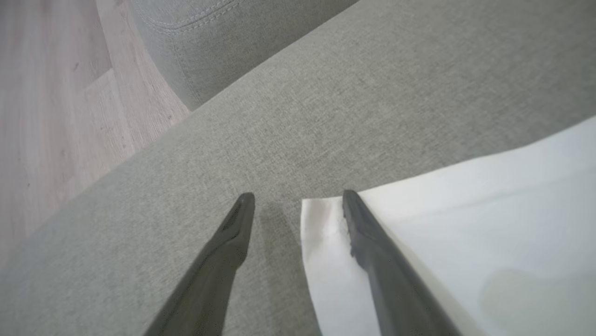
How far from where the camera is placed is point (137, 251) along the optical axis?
0.412 feet

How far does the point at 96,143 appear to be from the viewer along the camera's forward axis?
673 millimetres

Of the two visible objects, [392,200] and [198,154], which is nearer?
[392,200]

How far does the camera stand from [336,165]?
0.11 meters

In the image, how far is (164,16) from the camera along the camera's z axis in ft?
0.75

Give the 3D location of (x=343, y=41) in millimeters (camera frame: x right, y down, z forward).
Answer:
(27, -79, 131)

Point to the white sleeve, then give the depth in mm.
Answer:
(465, 223), 83 mm

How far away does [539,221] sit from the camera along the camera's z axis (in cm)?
7.7

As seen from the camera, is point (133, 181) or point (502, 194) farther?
point (133, 181)

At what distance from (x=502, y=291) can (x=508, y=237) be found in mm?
19

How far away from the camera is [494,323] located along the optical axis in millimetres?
70

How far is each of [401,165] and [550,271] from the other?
0.06 metres

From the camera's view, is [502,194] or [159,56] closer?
[502,194]

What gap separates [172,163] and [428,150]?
141 millimetres

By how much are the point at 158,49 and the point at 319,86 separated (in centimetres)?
23.1

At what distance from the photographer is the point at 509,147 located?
87mm

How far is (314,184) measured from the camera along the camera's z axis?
0.11 m

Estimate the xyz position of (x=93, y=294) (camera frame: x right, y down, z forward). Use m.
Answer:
(-0.118, 0.068, 0.126)
